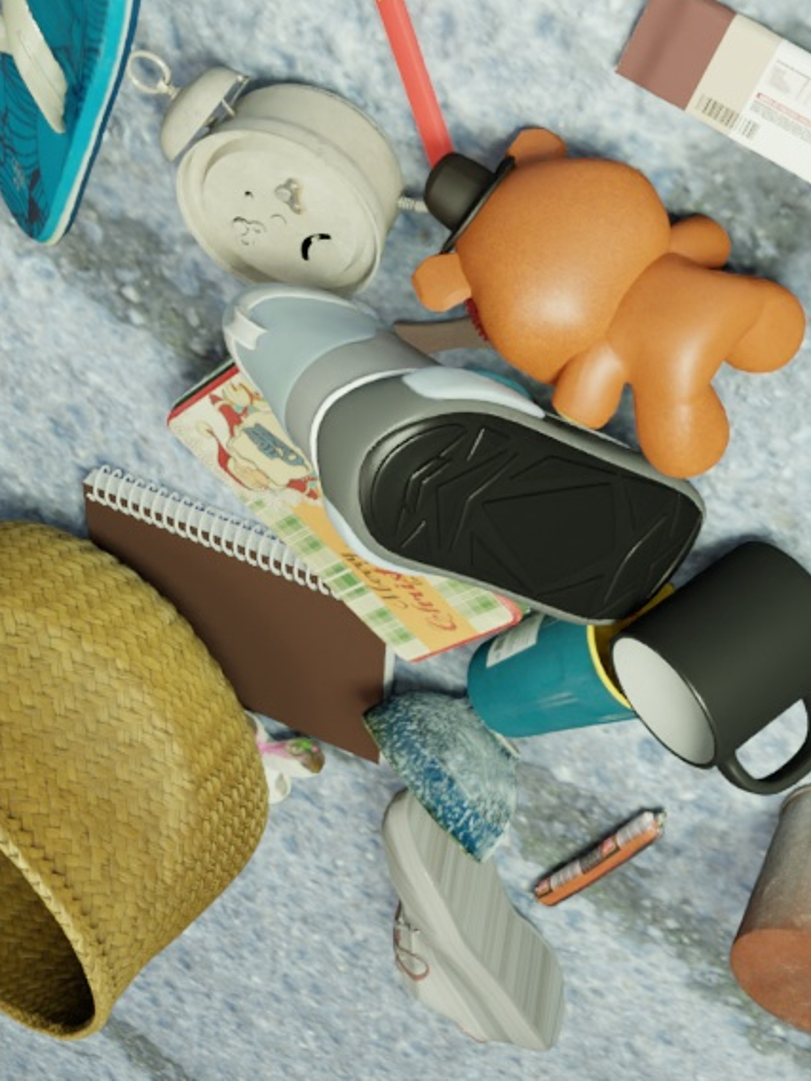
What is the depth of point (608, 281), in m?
0.710
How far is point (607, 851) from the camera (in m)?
1.080
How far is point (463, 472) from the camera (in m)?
0.787
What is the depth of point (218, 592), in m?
1.085
